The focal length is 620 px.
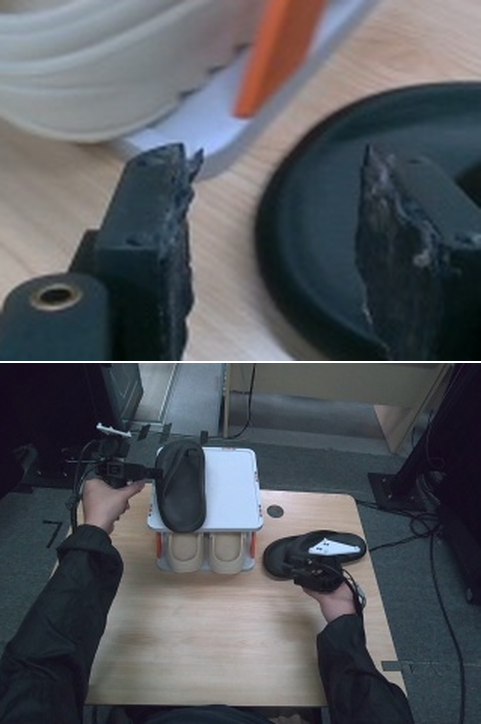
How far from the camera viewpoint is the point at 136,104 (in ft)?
0.692

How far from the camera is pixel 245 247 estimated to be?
0.671ft

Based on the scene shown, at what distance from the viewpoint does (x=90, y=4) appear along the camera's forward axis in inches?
7.28

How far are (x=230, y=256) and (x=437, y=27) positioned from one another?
5.26 inches

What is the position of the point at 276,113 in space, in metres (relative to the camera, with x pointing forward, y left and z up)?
(0.235, -0.013, 0.025)

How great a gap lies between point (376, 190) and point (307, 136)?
104 millimetres

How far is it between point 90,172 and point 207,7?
74mm

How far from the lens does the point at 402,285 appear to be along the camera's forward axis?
88 mm

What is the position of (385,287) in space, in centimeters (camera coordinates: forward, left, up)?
(9.5, -2.2, -1.6)

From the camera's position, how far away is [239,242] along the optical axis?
0.206 m

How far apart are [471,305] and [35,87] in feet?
0.516

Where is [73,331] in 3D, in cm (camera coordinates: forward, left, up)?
(6.5, 1.8, -1.6)

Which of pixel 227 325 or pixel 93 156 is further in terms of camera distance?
pixel 93 156

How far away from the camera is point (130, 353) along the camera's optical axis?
0.254ft

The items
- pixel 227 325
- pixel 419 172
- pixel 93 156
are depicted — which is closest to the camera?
pixel 419 172

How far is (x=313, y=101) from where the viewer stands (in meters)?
0.240

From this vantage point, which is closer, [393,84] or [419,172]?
[419,172]

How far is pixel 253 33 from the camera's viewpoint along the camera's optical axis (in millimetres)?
240

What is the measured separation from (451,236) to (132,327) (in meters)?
0.040

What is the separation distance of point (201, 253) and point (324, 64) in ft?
0.316

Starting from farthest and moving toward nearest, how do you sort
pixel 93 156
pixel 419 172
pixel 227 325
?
pixel 93 156 → pixel 227 325 → pixel 419 172

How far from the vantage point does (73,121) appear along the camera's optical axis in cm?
20.6
